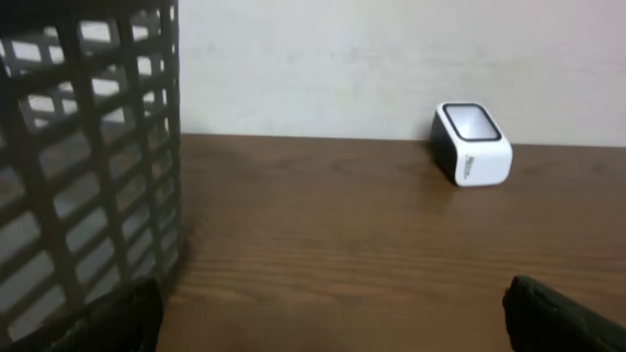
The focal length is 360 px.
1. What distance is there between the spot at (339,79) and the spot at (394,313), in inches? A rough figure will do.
about 14in
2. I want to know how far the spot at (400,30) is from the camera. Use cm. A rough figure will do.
about 52cm
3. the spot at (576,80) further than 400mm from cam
yep
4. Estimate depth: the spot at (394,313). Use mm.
about 317mm
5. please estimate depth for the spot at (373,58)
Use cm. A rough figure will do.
about 54cm
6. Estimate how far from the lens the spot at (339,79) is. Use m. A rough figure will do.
about 0.55m
